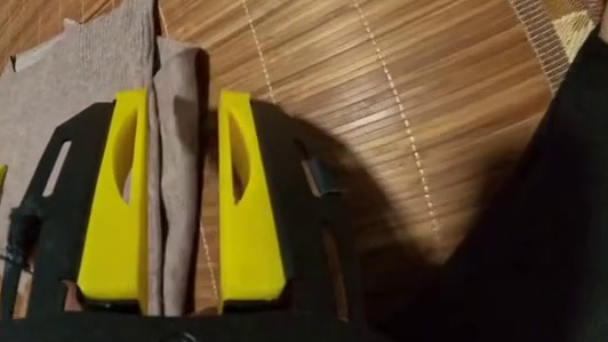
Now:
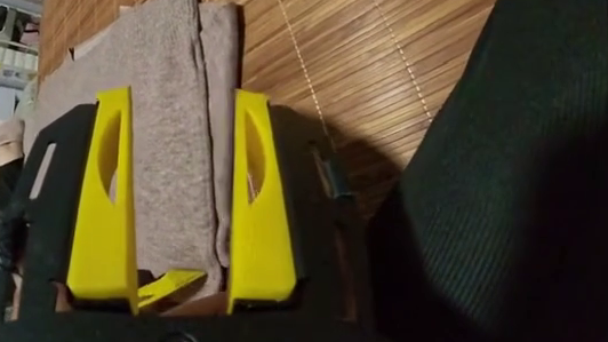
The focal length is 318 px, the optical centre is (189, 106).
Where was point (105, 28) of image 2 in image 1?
[49, 40]
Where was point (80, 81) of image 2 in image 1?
[21, 100]
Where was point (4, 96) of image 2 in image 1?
out of view
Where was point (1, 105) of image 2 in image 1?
out of view
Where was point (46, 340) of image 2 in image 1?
on the gripper
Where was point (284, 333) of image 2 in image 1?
on the gripper
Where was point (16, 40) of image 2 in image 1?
out of view
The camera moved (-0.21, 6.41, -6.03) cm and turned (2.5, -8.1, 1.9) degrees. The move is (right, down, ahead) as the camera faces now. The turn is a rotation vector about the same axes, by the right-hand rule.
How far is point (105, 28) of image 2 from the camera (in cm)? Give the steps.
Match in image 1: (49, 40)
Lens distortion: too large to triangulate
Depth ≈ 54.8 cm
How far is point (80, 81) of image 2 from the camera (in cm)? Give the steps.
Match in image 1: (21, 100)
Lens distortion: too large to triangulate
Depth ≈ 56.5 cm
